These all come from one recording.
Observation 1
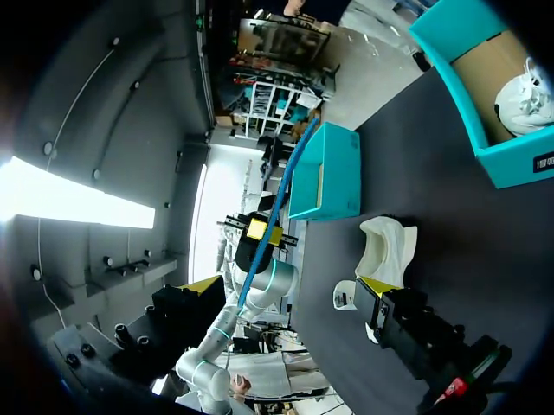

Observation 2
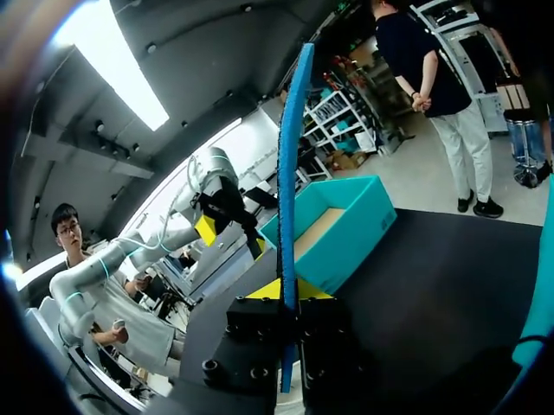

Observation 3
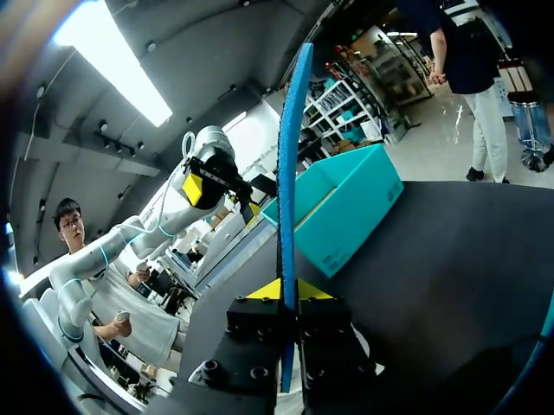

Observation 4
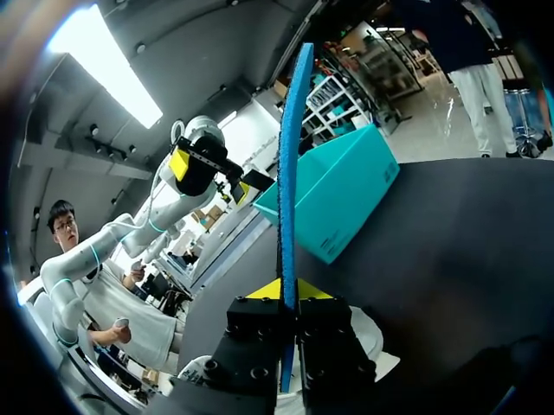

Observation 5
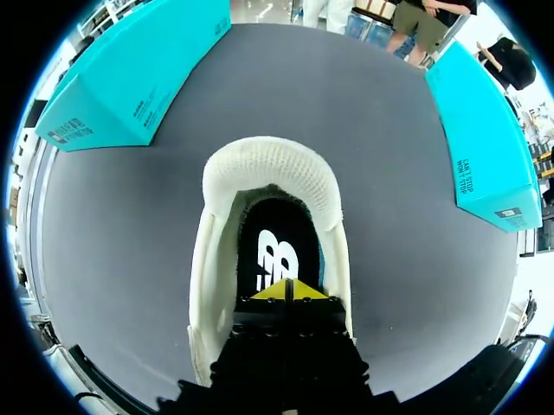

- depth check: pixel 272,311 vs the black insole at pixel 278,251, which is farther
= black insole at pixel 278,251
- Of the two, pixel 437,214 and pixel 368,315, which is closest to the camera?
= pixel 368,315
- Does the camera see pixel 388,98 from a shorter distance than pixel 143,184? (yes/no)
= no
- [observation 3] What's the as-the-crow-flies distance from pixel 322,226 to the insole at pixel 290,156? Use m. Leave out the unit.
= 0.28
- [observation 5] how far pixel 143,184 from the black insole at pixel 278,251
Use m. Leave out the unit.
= 0.17
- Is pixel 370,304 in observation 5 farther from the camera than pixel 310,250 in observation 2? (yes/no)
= no
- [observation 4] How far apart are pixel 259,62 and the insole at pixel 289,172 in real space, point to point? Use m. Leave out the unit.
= 4.79
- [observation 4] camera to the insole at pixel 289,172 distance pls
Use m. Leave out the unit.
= 0.07
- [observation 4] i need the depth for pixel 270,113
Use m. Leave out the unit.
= 4.49
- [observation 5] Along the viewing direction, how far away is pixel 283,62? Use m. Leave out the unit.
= 0.19
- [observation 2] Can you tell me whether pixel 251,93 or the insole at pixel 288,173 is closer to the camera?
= insole at pixel 288,173
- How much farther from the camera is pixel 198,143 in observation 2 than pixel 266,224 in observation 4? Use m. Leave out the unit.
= 3.24
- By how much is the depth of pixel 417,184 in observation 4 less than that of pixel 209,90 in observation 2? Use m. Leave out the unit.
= 2.92
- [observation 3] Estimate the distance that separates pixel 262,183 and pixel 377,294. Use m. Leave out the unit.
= 1.25
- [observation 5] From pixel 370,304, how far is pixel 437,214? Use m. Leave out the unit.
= 0.14
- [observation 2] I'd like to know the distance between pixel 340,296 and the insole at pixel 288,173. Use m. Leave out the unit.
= 0.38
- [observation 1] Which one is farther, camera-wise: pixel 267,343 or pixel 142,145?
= pixel 142,145
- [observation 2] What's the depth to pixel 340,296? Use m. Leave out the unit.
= 0.37
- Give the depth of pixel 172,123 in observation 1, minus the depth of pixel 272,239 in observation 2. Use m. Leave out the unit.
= 2.67
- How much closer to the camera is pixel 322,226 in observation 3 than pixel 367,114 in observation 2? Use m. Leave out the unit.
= 2.22
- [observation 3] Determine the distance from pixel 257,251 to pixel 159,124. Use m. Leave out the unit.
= 2.34
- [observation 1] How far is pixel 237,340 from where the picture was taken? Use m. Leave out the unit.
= 3.84
